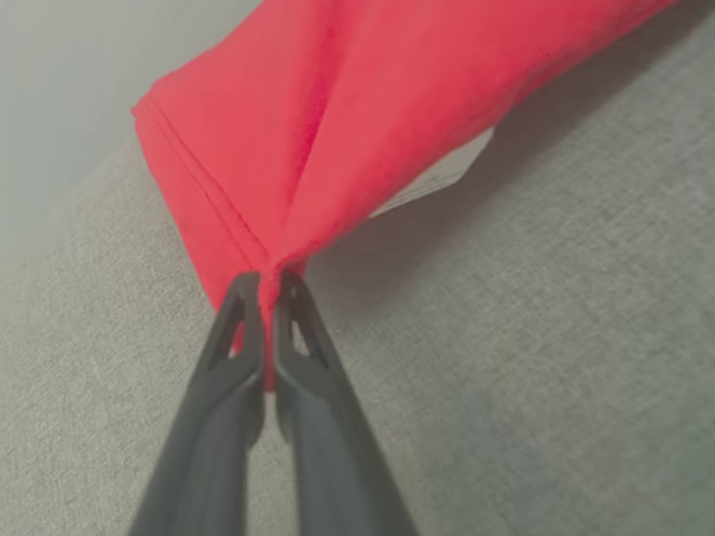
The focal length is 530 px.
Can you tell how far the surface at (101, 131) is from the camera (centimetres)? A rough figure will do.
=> 52 cm
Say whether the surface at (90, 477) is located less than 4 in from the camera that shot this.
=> nope
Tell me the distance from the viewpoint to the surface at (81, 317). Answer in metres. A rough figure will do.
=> 0.23 m
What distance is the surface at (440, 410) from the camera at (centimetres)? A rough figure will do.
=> 15 cm
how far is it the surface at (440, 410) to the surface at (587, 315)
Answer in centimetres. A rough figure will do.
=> 5 cm
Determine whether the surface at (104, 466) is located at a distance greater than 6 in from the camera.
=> yep
